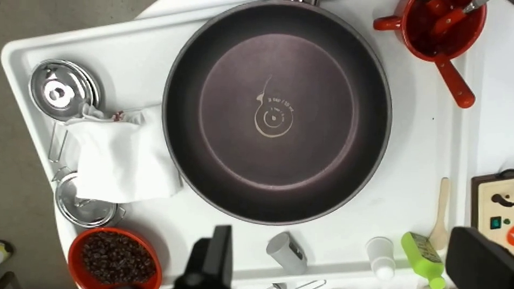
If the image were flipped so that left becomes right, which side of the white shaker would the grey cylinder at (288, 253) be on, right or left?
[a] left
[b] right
b

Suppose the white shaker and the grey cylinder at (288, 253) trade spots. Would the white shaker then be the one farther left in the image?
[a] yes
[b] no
a

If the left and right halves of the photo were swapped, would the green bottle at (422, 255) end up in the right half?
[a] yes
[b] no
b

